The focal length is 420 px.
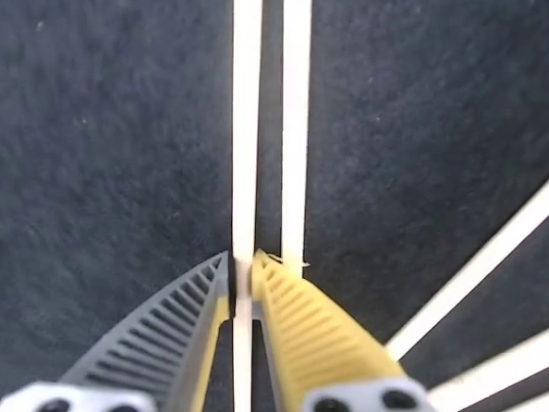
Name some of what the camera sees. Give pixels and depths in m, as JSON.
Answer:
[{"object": "black counter", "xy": [91, 151], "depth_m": 0.098}]

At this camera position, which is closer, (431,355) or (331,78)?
(331,78)

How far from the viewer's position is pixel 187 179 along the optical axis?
0.102 metres

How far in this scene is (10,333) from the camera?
12.2cm

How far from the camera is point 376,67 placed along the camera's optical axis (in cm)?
9.2

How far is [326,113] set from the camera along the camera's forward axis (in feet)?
0.316

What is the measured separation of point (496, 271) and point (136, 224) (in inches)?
3.85

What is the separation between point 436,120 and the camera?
0.321ft

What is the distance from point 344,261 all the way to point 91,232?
6.7 centimetres

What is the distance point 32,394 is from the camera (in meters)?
0.071

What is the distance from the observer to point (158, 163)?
10.0 cm

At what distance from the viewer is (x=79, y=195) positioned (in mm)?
103

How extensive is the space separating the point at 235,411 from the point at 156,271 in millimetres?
61

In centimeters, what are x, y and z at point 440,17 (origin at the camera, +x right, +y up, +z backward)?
(3.4, 3.9, -8.8)

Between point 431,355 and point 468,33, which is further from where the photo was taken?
point 431,355

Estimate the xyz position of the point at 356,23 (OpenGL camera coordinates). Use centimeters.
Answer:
(1.7, 3.8, -8.8)
